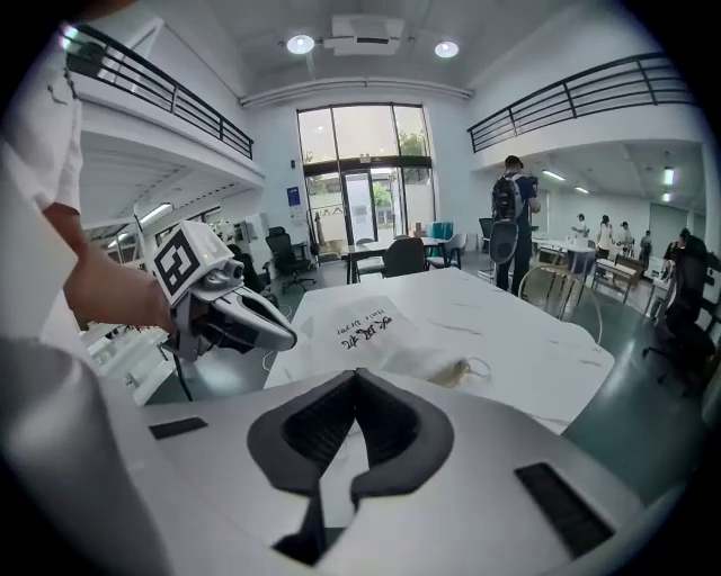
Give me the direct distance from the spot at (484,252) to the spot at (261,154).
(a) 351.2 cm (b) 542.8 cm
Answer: (b) 542.8 cm
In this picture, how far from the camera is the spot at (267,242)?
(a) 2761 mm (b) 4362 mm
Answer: (a) 2761 mm
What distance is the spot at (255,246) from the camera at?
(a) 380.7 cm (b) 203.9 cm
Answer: (a) 380.7 cm
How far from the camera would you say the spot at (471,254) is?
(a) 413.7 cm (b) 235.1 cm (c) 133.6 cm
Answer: (a) 413.7 cm
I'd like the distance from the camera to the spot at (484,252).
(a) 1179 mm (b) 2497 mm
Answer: (b) 2497 mm
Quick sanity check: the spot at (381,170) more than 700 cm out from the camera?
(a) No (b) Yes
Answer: (a) No
